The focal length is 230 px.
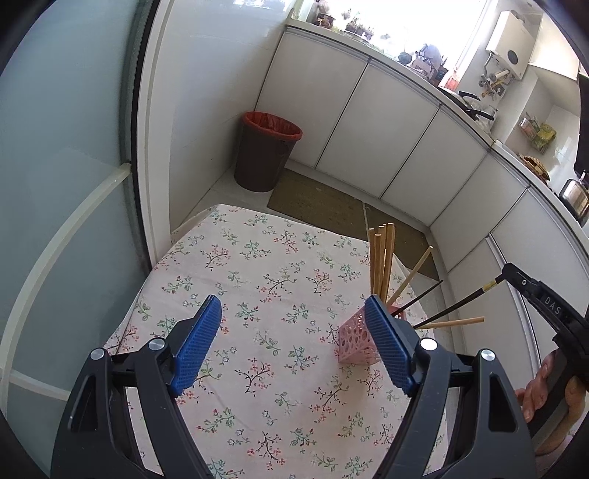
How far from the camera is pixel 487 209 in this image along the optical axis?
2.638ft

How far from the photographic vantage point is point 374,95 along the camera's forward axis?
830mm

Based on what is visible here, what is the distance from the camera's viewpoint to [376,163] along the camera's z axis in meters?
1.069

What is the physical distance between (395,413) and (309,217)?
0.827m

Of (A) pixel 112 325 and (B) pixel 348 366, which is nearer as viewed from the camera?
(A) pixel 112 325

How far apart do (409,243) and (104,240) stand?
4.327 feet

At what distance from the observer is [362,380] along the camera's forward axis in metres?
0.323

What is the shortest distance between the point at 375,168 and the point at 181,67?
1076 millimetres

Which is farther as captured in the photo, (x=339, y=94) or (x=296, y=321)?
(x=339, y=94)

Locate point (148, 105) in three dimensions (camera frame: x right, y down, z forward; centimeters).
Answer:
(-15.3, -14.2, 16.9)

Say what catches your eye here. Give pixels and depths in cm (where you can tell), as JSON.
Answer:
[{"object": "glass door", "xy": [63, 184]}, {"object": "brown bin", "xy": [265, 151], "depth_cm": 83.2}, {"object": "pink perforated utensil holder", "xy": [355, 341], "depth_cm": 31.1}, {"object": "black chopstick", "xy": [457, 304]}, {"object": "floral tablecloth", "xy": [258, 295], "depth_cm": 37.2}]

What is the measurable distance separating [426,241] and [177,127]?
4.689ft

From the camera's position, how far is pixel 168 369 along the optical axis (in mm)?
61

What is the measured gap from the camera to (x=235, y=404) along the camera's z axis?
23.9cm

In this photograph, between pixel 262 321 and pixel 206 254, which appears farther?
pixel 206 254

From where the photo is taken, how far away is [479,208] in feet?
2.838

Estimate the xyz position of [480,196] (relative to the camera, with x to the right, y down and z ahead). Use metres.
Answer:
(0.962, -0.230, 0.865)

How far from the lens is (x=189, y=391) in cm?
22.8
